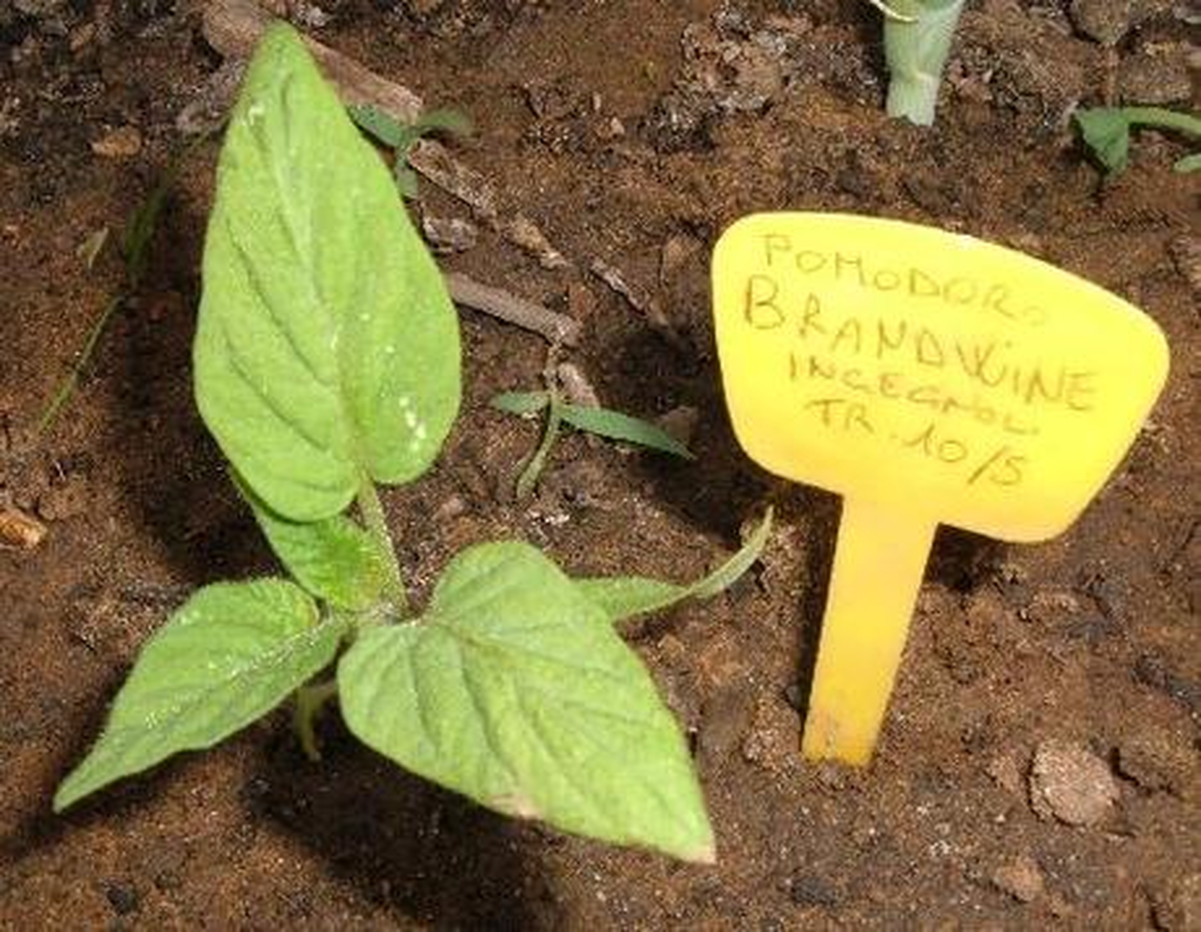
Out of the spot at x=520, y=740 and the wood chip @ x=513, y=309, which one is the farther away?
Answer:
the wood chip @ x=513, y=309
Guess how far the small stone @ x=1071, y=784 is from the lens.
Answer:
344 mm
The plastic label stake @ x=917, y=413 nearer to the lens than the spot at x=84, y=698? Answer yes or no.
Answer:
yes
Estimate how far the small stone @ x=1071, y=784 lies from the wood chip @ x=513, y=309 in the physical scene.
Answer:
118 mm
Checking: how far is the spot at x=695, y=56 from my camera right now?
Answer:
429 mm
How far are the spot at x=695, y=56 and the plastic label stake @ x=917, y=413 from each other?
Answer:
143 mm
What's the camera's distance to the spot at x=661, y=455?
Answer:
381 mm
